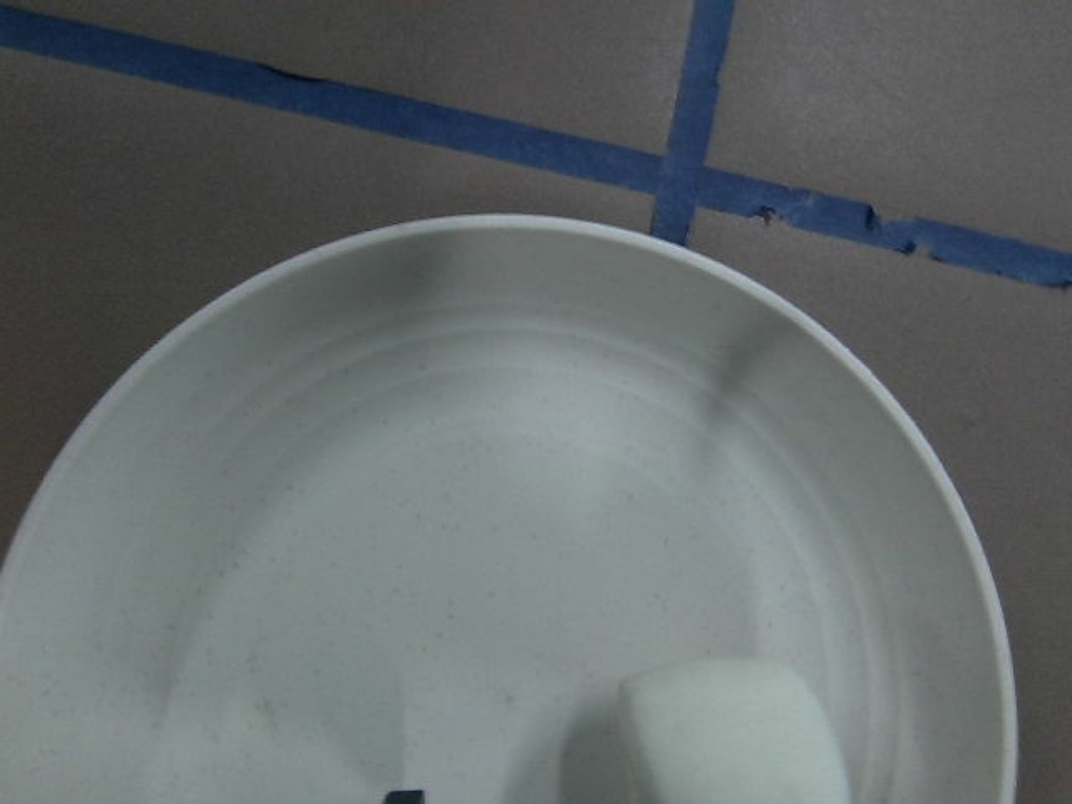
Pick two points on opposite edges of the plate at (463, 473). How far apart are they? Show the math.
Physical size ~ 18.5 cm
Edges: (30, 510), (963, 510)
Apparent size = 963 - 30 = 933 px
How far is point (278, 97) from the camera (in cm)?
18.4
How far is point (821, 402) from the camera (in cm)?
16.7
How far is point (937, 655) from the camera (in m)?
0.164
